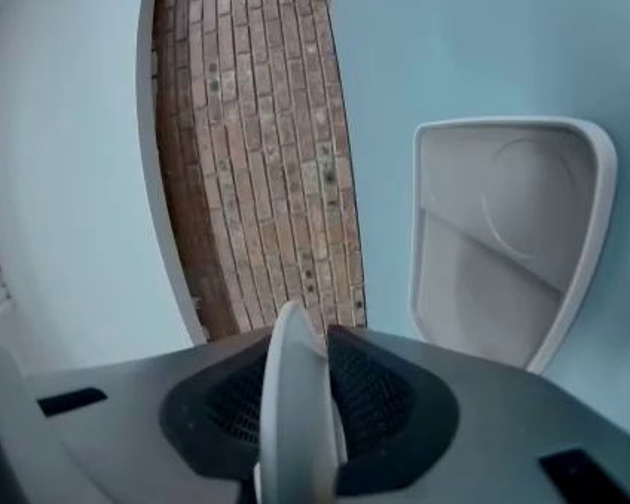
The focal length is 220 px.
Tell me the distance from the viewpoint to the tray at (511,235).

15.5 cm

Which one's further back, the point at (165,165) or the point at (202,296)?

the point at (202,296)

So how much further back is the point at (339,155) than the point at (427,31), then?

54.9 cm

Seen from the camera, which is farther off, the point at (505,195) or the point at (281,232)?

the point at (281,232)

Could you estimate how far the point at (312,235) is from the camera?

83.9 cm

